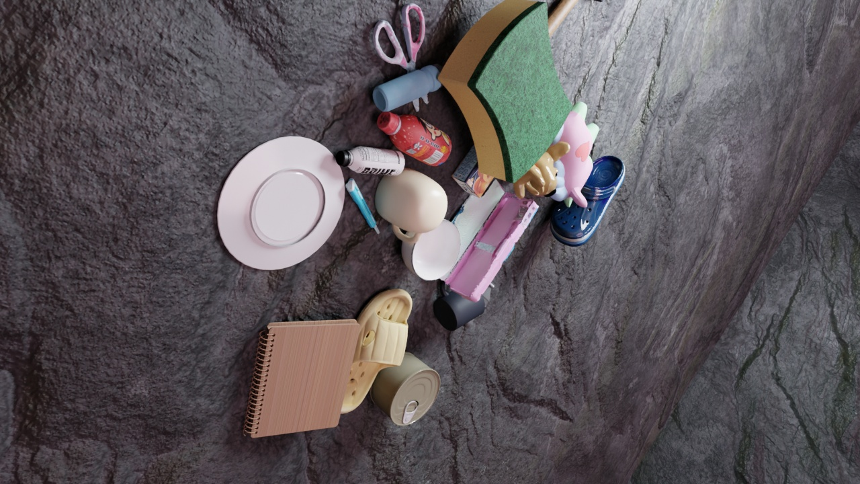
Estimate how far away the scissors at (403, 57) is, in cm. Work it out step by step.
Edge pixels: (407, 4), (418, 111)
Actual span across the line of sight ≈ 16.6 cm
Span in pixels = sqrt((418 - 407)^2 + (111 - 4)^2) = 108 px
Focal length ≈ 620 px
Depth = focal length * actual span / span in pixels = 620 * 16.6 / 108 = 95.3 cm
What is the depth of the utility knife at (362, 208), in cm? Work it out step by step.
Edge pixels: (349, 178), (377, 234)
Actual span across the line of sight ≈ 10.2 cm
Span in pixels = sqrt((377 - 349)^2 + (234 - 178)^2) = 63 px
Depth = focal length * actual span / span in pixels = 620 * 10.2 / 63 = 100.4 cm
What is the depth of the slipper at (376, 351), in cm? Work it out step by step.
Edge pixels: (378, 293), (358, 407)
Actual span across the line of sight ≈ 21.0 cm
Span in pixels = sqrt((378 - 358)^2 + (407 - 293)^2) = 116 px
Depth = focal length * actual span / span in pixels = 620 * 21.0 / 116 = 112.2 cm
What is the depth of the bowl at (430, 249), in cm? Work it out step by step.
Edge pixels: (404, 263), (459, 234)
Actual span across the line of sight ≈ 11.2 cm
Span in pixels = sqrt((459 - 404)^2 + (263 - 234)^2) = 62 px
Depth = focal length * actual span / span in pixels = 620 * 11.2 / 62 = 112.0 cm
